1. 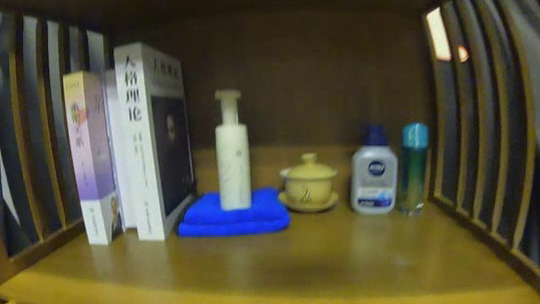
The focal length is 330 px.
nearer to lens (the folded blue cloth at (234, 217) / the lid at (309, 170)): The folded blue cloth
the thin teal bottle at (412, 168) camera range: 43.9 cm
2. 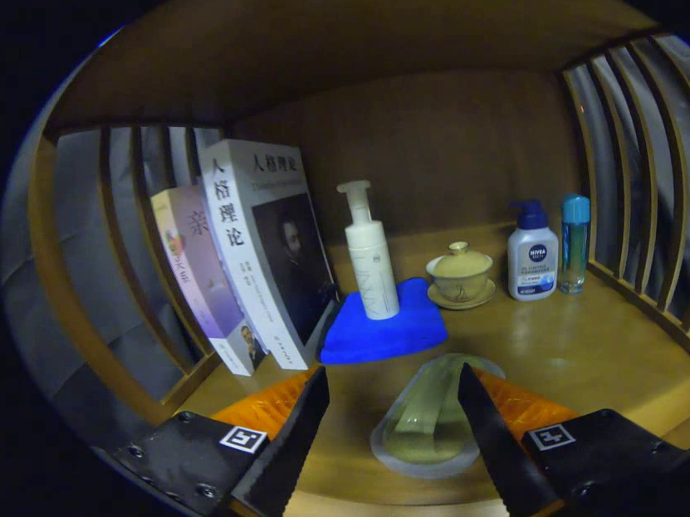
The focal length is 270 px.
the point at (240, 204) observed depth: 21.7 cm
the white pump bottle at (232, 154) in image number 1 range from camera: 43.1 cm
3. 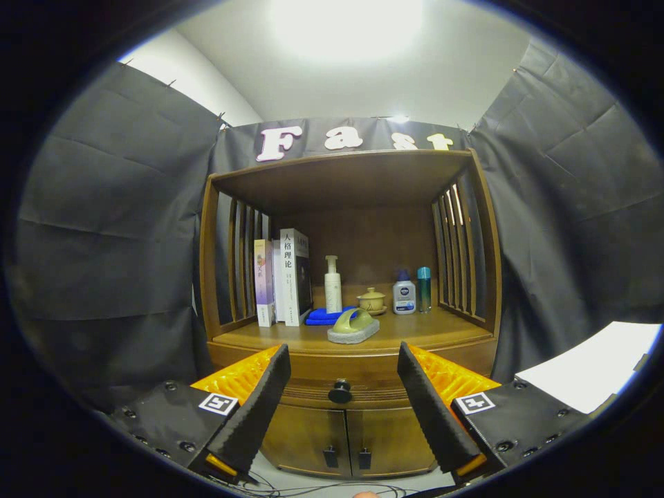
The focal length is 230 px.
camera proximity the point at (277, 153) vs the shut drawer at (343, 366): The shut drawer at (343, 366)
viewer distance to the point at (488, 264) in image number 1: 27.1 cm
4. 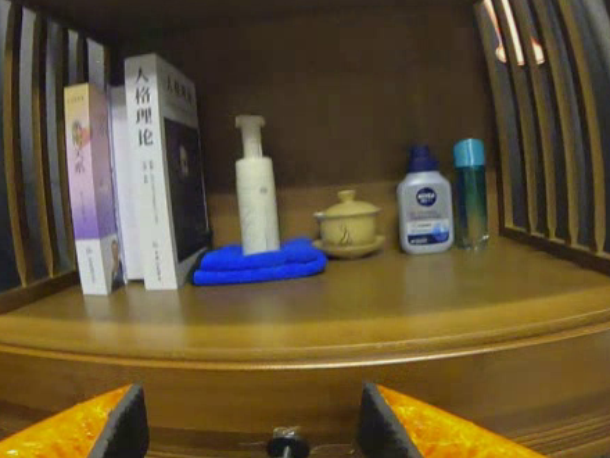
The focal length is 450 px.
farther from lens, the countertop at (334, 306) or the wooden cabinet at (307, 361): The countertop
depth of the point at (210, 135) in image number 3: 124.7 cm
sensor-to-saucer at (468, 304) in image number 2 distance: 29.0 cm
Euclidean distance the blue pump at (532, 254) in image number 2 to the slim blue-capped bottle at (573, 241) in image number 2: 6.3 cm
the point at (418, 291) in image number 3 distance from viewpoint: 61.8 cm
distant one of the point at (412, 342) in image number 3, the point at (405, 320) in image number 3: The point at (405, 320) in image number 3
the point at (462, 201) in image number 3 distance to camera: 43.7 cm
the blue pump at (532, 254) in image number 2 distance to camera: 25.4 cm
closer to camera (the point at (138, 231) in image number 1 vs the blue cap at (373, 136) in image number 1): The point at (138, 231) in image number 1
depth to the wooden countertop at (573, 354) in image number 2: 16.9 cm
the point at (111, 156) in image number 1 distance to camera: 37.4 cm
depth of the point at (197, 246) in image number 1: 34.3 cm
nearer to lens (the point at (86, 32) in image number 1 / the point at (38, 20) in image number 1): The point at (38, 20) in image number 1
